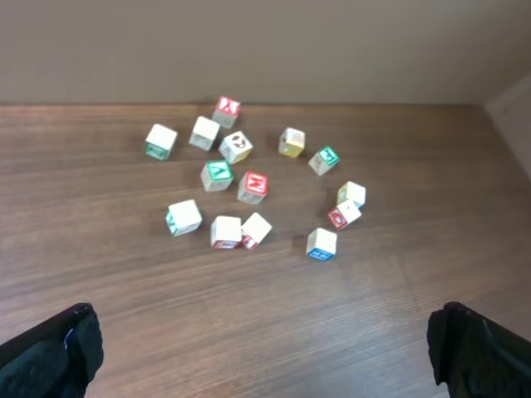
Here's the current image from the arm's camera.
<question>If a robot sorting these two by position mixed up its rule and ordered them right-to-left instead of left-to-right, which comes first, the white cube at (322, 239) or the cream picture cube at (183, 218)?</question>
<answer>the white cube</answer>
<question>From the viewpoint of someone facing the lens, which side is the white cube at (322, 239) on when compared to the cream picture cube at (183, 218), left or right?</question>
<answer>left</answer>
